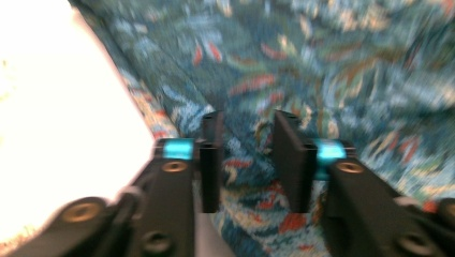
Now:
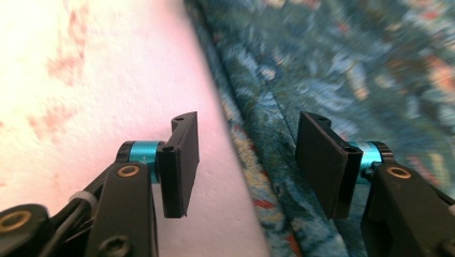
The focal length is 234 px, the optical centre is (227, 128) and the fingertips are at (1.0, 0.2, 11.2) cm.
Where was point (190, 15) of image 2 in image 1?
[88, 24]
